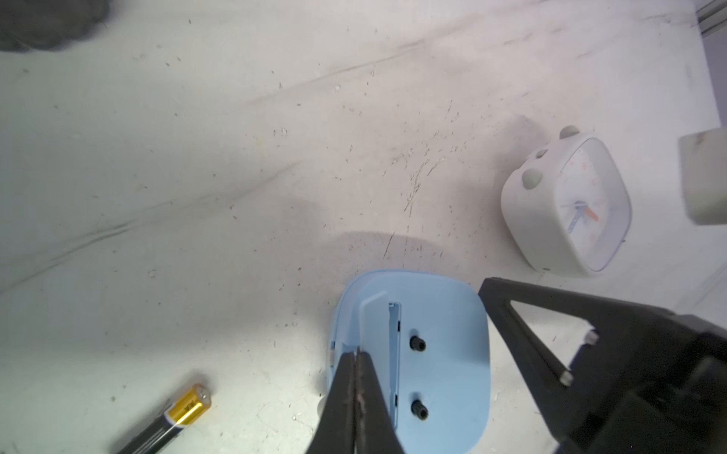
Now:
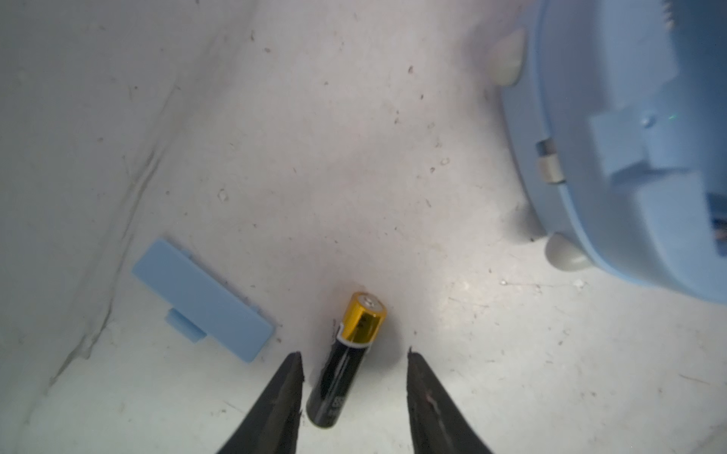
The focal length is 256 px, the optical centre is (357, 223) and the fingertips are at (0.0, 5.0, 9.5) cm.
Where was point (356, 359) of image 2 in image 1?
[168, 435]
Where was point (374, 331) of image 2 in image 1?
[194, 419]
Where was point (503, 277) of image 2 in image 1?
[295, 413]
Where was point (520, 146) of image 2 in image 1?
[330, 337]
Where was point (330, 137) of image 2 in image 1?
[241, 278]
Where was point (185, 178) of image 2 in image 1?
[134, 250]
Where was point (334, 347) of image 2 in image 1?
[156, 420]
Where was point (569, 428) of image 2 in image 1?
out of view
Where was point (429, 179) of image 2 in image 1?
[282, 330]
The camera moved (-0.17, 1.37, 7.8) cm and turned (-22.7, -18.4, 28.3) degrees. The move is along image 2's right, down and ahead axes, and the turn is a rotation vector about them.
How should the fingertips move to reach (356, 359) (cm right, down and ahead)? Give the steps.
In image 1: (168, 435)
Lens distortion: small
Corrected for the turn = (168, 435) rotated by (22.7, 18.4, -28.3) degrees = (359, 318)
Disparity in y = 318 − 359 = -41 px
Pixels from centre = 318 − 223 = 95 px
Depth = (focal length × move down − pixels from centre × move ahead) / disparity = (256 × 1.37 − 95 × 7.8) / (-41) = (350.72 − 741) / (-41) = -390.28 / (-41) = 9.5 cm
Right of the camera ≈ 0.0 cm
Down from the camera ≈ 4.7 cm
Offset = (right, down, depth) − fingertips = (0.0, 4.7, 9.5) − (0.0, 5.0, 9.5) = (0.0, -0.3, 0.0) cm
Would closing now pinch that exact spot? yes
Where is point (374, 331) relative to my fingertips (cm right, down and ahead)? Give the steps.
In image 1: (194, 419)
Lens distortion: small, but non-square pixels can throw off triangulation
Depth ≈ 9.2 cm
Right of the camera ≈ 0.6 cm
Down from the camera ≈ 3.6 cm
Offset = (right, down, depth) − fingertips = (0.6, 3.6, 9.2) − (0.0, 5.0, 9.5) = (0.6, -1.4, -0.3) cm
Would closing now pinch that exact spot? maybe
